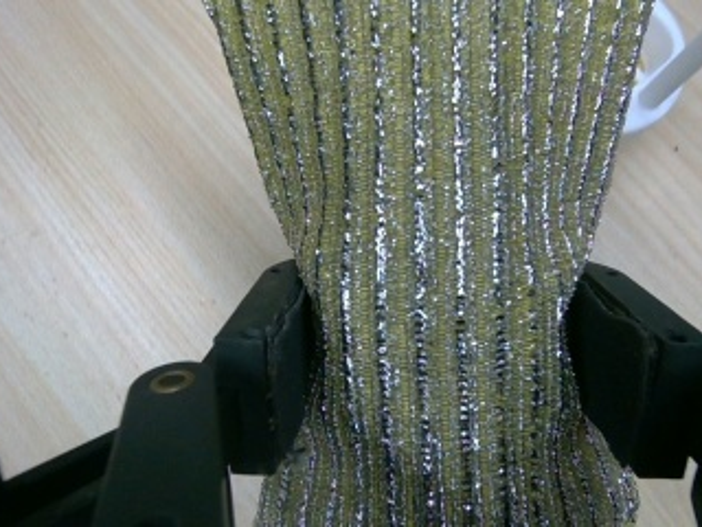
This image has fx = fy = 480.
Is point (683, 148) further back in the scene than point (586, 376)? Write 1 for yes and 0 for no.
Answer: 1
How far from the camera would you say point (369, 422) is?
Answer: roughly 8.0 centimeters
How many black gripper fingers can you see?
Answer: There are two black gripper fingers.
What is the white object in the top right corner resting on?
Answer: A light wood-look surface.
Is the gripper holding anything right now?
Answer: Yes, it is holding a sparkly yellow-green piece of fabric with silver stripes.
